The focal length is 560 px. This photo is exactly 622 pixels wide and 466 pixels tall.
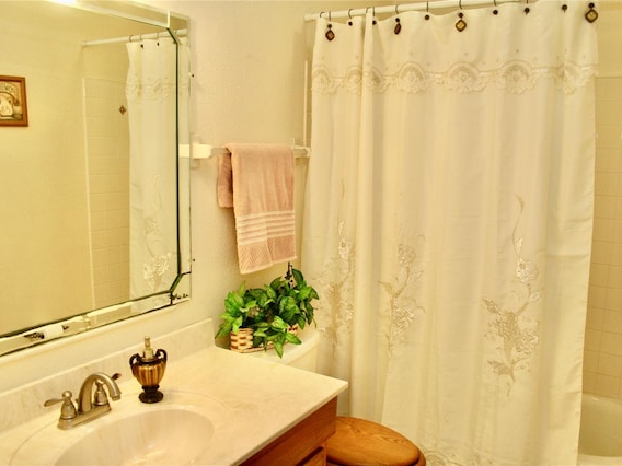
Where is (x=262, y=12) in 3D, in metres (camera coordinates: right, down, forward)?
(-0.17, -0.77, 1.94)

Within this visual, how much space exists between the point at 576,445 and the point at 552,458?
9 centimetres

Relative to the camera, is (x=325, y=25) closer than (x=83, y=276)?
No

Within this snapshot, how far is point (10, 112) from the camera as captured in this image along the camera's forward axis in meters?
1.22

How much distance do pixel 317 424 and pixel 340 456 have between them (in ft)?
1.36

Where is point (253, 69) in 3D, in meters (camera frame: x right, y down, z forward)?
(-0.20, -0.56, 1.93)

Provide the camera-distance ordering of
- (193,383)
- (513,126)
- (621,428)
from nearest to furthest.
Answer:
(193,383) → (513,126) → (621,428)

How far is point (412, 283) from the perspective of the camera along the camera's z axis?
6.56ft

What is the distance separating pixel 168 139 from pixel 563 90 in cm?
122

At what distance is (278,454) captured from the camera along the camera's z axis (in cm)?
132

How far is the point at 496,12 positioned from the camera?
179 cm

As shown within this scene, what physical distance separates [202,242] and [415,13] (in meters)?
1.05

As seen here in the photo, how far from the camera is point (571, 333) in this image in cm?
180

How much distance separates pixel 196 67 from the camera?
170 cm

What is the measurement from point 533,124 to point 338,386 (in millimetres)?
1015

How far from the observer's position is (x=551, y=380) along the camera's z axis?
1.85 m

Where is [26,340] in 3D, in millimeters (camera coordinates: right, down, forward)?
(-652, 248, 1292)

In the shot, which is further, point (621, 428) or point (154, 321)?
point (621, 428)

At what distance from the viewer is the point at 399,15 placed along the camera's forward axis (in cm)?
193

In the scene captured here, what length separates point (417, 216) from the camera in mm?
1979

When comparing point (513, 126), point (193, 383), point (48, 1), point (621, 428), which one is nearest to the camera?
point (48, 1)

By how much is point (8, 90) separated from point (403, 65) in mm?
1233

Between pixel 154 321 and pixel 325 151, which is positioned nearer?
pixel 154 321
